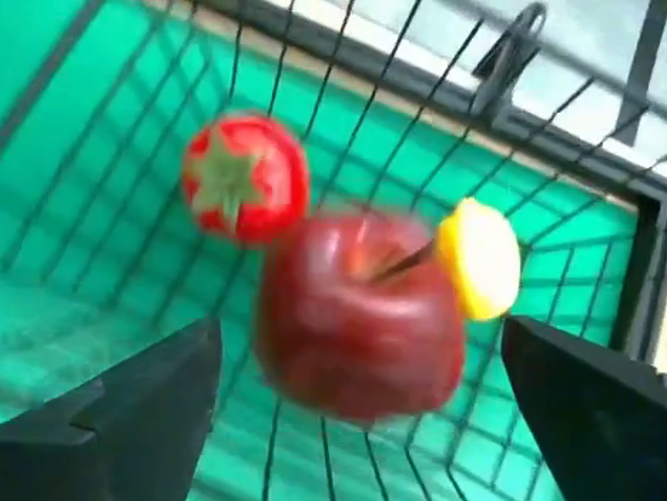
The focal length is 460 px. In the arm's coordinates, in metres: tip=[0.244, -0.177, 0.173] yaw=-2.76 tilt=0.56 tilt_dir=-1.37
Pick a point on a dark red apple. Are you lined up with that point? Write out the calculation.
Dark red apple: pixel (358, 319)
Where the gripper would land: (331, 340)
Error right in the image ≈ 0.010 m
Error up in the image ≈ 0.009 m
Image right, in the arm's axes = (cos(yaw), sin(yaw)) = (cos(-2.76), sin(-2.76)) = (-0.928, -0.372)
Image up, in the arm's axes = (-sin(yaw), cos(yaw)) = (0.372, -0.928)
Move = error right × image right + error up × image up = 0.010 × (-0.928, -0.372) + 0.009 × (0.372, -0.928) = (-0.006, -0.012) m
Goal = tip + move = (0.244, -0.177) + (-0.006, -0.012) = (0.238, -0.189) m
Distance to move = √((-0.006)² + (-0.012)²) = 0.013 m
Lined up (within 0.02 m)? 0.013 < 0.02, so yes
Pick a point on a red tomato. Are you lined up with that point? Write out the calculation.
Red tomato: pixel (242, 176)
Where the gripper would land: (331, 340)
Error right in the image ≈ -0.041 m
Error up in the image ≈ 0.084 m
Image right, in the arm's axes = (cos(yaw), sin(yaw)) = (cos(-2.76), sin(-2.76)) = (-0.928, -0.372)
Image up, in the arm's axes = (-sin(yaw), cos(yaw)) = (0.372, -0.928)
Move = error right × image right + error up × image up = -0.041 × (-0.928, -0.372) + 0.084 × (0.372, -0.928) = (0.069, -0.063) m
Goal = tip + move = (0.244, -0.177) + (0.069, -0.063) = (0.313, -0.240) m
Distance to move = √(0.069² + (-0.063)²) = 0.093 m
Lined up (within 0.02 m)? 0.093 ≥ 0.02, so no
